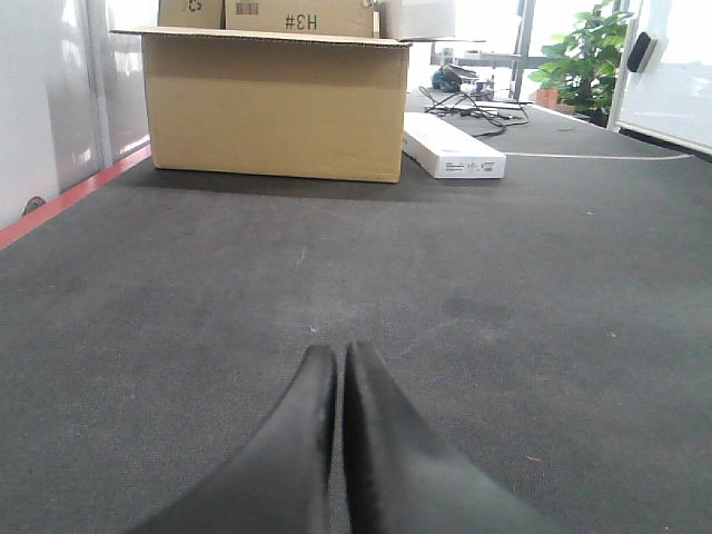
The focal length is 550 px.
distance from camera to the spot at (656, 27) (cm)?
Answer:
approx. 156.2 centimeters
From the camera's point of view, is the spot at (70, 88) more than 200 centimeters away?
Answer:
no
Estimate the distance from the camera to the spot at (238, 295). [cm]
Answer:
approx. 55.6 centimeters
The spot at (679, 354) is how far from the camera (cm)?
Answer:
approx. 48.8 centimeters
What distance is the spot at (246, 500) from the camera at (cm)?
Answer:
approx. 6.3 centimeters
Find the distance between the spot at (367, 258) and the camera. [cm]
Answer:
approx. 66.4 centimeters
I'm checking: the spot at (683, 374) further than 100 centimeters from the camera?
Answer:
no
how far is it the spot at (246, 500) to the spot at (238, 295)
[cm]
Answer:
approx. 50.3 centimeters
